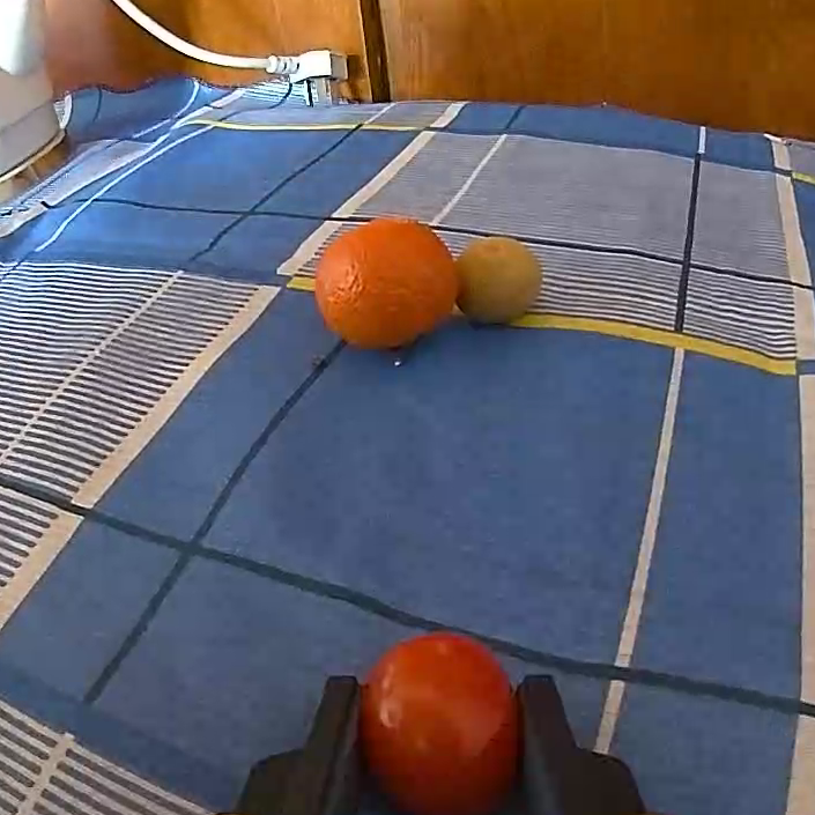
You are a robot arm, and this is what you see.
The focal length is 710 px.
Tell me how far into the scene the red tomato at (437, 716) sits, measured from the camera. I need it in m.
Approx. 0.104m

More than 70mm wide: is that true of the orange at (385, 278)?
Nope

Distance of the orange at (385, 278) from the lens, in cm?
Approx. 17.8cm

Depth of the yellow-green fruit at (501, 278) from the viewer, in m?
Approx. 0.196m

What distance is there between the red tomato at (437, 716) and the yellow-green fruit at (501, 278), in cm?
Approx. 13.5cm

